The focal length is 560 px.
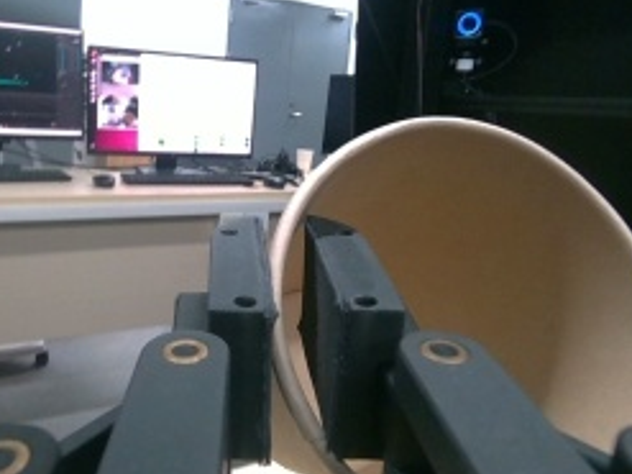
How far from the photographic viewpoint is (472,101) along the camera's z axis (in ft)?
5.13

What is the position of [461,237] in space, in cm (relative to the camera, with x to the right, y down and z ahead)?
(4.3, 0.0, 17.8)

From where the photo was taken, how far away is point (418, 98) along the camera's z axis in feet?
5.12

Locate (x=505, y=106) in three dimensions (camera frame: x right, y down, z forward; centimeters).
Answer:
(47.2, -33.3, 150.1)

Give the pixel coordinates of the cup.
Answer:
(502,285)

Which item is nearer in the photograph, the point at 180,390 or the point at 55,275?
the point at 180,390

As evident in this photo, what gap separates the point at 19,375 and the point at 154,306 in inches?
26.46

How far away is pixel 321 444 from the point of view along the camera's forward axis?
0.09m

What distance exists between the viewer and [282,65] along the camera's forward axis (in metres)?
4.77

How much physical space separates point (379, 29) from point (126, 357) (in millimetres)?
1493

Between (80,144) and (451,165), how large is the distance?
1.94m

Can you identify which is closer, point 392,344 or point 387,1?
point 392,344

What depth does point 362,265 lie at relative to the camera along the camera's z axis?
9.0 cm

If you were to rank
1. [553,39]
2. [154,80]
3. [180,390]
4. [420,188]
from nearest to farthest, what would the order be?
[180,390]
[420,188]
[553,39]
[154,80]

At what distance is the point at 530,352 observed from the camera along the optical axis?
17.4 centimetres

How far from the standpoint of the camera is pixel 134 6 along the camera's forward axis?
12.863 ft

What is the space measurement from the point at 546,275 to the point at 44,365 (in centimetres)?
212.7

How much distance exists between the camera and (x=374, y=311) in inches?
3.08
